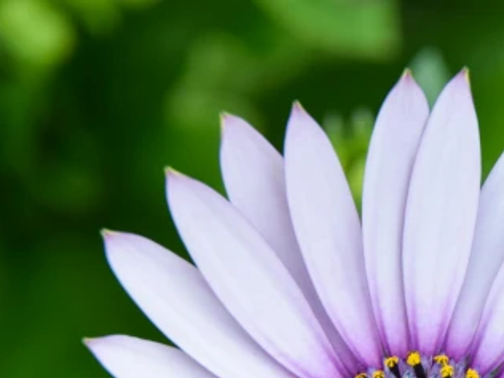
**To grasp the white petal at [441, 214], what opening width is needed?**
About 0.2 inches.

**Need the white petal at [441, 214]'s length.**
About 0.9 inches.

